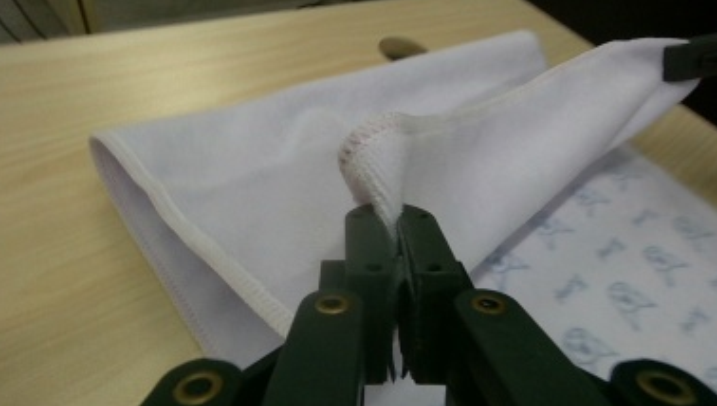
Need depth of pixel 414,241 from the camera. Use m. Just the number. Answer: 0.089
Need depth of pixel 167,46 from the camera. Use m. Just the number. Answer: 0.289
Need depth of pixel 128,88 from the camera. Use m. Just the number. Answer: 0.253
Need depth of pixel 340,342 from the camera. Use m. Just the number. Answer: 0.060
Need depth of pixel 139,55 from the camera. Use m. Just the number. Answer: 0.275
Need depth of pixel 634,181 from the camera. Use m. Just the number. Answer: 0.324
